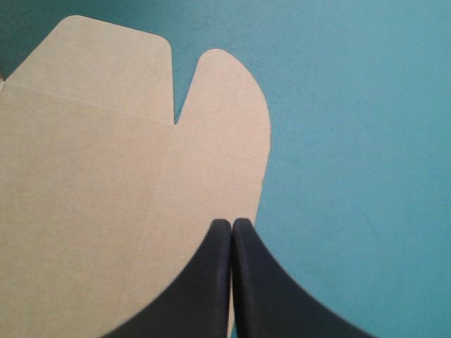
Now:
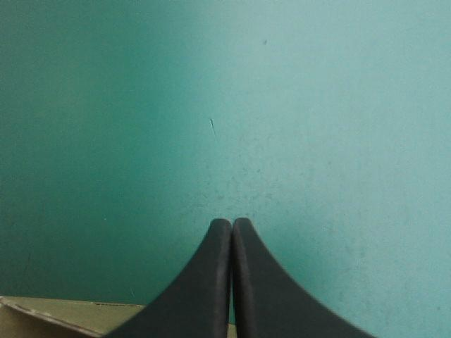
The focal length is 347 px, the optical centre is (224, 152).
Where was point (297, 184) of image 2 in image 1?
[284, 21]
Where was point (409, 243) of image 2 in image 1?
[350, 65]
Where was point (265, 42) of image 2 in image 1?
out of view
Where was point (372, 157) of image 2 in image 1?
[335, 12]
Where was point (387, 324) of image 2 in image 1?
[330, 108]
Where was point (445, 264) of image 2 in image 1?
[370, 79]
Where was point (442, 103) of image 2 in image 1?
out of view
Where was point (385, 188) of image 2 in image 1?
[340, 32]
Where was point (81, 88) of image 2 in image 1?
out of view
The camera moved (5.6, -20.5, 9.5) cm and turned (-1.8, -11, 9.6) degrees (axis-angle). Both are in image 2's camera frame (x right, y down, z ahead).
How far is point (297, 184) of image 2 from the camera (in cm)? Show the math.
In image 1: (284, 21)
Lens distortion: small
Without the rotation = (284, 21) rotated by (1.8, 11, -9.6) degrees = (331, -13)
Shift in y = -13 - 184 = -197 px
Pixels from centre = -13 - 152 = -165 px
Depth = (focal length · move down - pixels from centre · move ahead) / shift = (347 · (-20.5) - (-165) · 9.5) / (-197) = (-7113.5 - (-1567.5)) / (-197) = -5546 / (-197) = 28.2 cm
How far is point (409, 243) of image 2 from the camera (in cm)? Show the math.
In image 1: (350, 65)
Lens distortion: small
Without the rotation = (350, 65) rotated by (1.8, 11, -9.6) degrees = (414, 17)
Shift in y = 17 - 243 = -226 px
Pixels from centre = 17 - 152 = -135 px
Depth = (focal length · move down - pixels from centre · move ahead) / shift = (347 · (-20.5) - (-135) · 9.5) / (-226) = (-7113.5 - (-1282.5)) / (-226) = -5831 / (-226) = 25.8 cm
